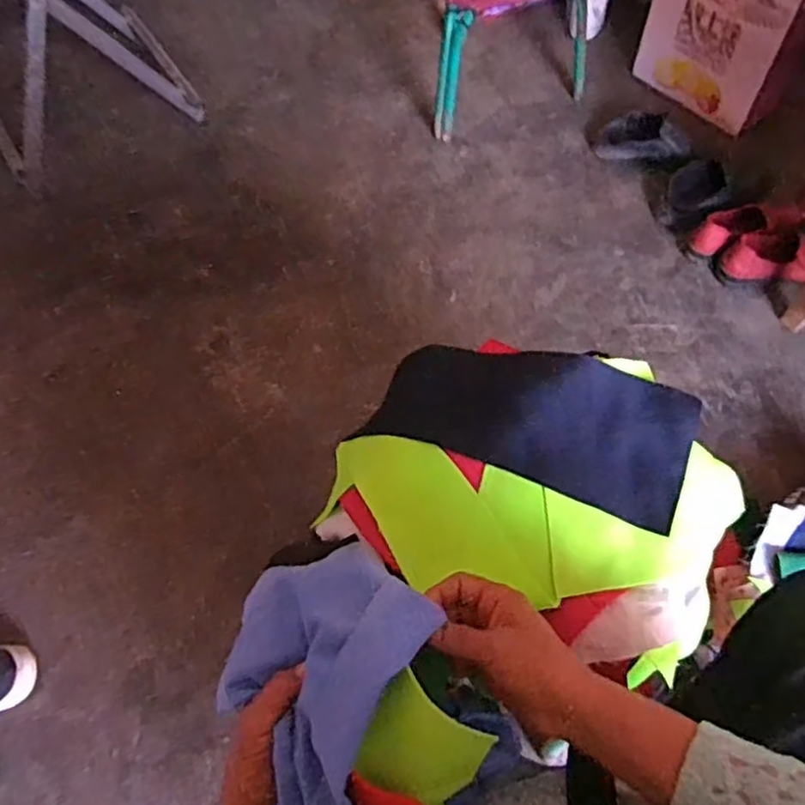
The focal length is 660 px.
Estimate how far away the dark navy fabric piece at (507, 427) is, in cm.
60.9
